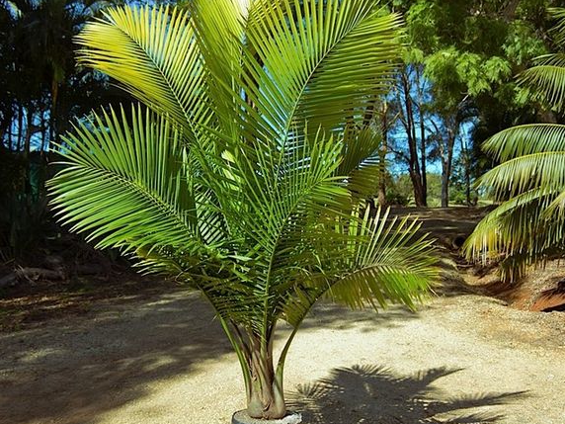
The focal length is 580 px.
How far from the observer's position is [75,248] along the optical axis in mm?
12638

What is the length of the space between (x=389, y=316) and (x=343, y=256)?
17.1ft

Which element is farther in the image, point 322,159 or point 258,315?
point 258,315

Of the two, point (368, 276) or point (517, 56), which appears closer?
point (368, 276)

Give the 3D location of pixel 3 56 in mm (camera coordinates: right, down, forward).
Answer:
(-6564, -3648, 13347)

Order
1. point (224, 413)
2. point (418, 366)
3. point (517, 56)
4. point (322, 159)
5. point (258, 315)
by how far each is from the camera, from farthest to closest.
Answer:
point (517, 56)
point (418, 366)
point (224, 413)
point (258, 315)
point (322, 159)

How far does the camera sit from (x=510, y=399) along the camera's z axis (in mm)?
5170

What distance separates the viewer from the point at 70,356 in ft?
21.4

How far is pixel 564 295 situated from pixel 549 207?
16.1ft

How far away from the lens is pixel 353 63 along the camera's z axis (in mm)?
3222

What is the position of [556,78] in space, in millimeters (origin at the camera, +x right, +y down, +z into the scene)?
(3776, -1840, 8036)

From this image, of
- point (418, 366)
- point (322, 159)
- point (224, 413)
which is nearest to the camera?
point (322, 159)

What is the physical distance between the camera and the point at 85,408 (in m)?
4.96

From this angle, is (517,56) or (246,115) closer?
(246,115)

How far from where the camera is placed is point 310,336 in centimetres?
718

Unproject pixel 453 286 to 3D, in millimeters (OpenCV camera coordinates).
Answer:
(3136, 1355, 10695)

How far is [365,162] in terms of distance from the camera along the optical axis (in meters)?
3.96

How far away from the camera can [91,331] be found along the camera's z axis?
24.9 feet

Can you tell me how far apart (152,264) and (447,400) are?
319 centimetres

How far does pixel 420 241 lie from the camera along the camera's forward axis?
344 cm

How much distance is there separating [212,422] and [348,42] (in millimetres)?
3169

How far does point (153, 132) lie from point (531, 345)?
18.2 ft

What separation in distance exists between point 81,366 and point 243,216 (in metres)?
4.02
